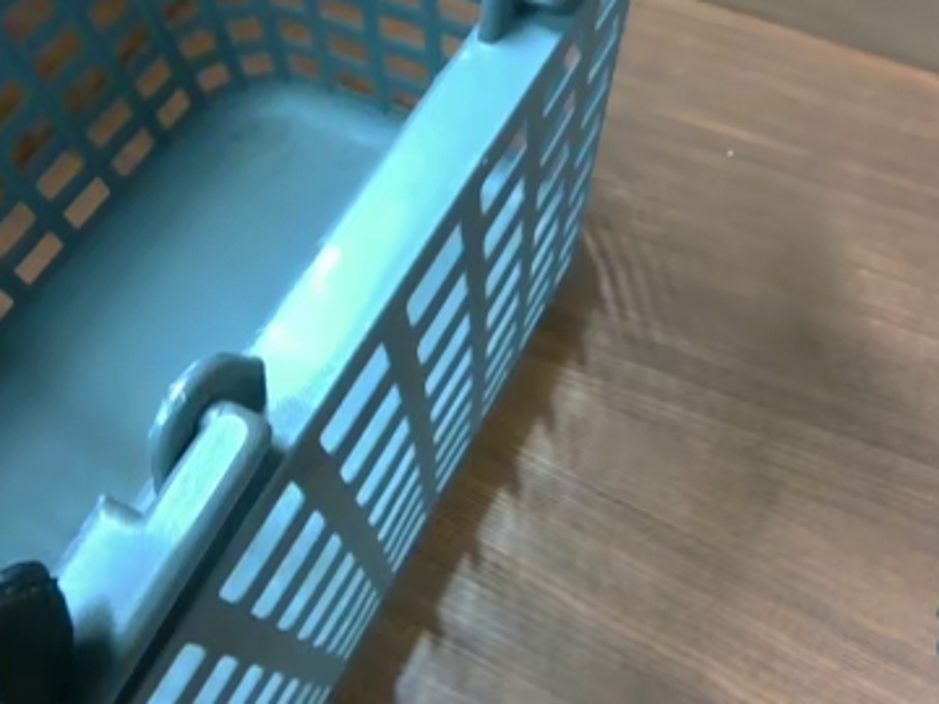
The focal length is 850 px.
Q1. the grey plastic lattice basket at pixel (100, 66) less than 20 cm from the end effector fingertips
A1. no

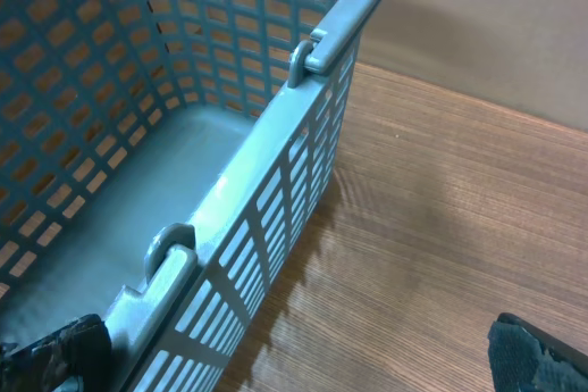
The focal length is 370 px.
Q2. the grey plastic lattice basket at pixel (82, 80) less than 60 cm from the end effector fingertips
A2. yes

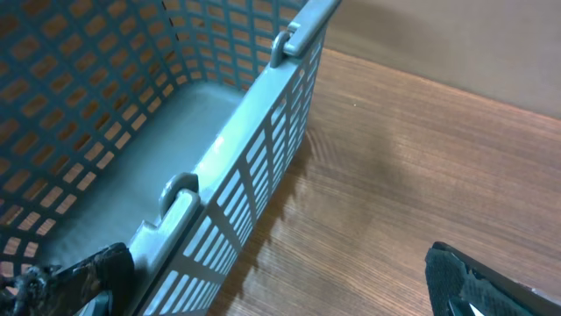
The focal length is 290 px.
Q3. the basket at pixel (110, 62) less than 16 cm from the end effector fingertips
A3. no

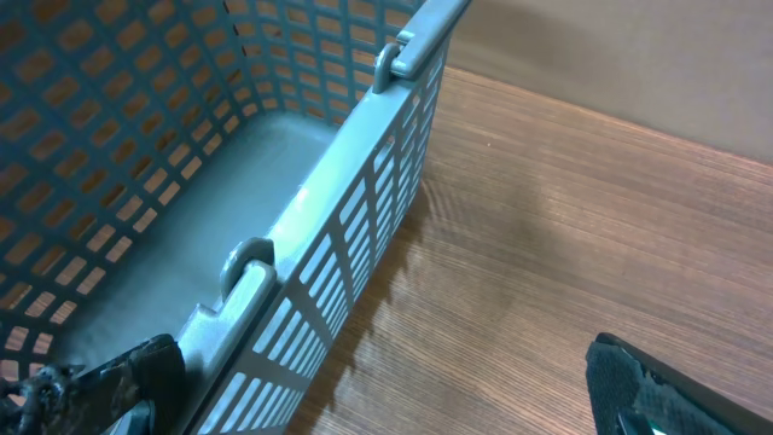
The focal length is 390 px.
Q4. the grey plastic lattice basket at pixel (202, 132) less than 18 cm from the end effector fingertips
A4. no

